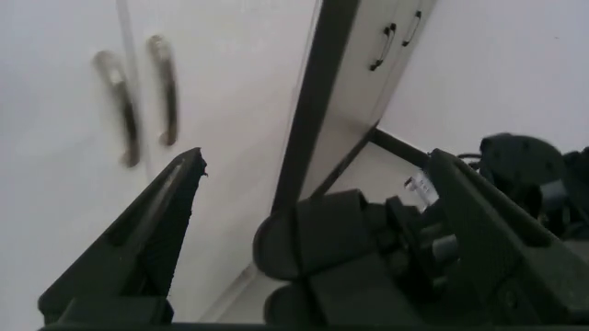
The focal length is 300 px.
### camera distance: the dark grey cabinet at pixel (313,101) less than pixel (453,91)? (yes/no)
yes

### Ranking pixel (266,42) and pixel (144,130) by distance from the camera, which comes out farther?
pixel (266,42)

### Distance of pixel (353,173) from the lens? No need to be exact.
approximately 1182 millimeters

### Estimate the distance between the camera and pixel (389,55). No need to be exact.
approximately 833 millimeters

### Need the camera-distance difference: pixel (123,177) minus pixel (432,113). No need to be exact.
approximately -890 millimeters

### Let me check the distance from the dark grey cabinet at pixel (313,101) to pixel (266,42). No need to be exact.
approximately 168 millimeters

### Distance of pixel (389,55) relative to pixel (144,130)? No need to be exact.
approximately 750 millimeters

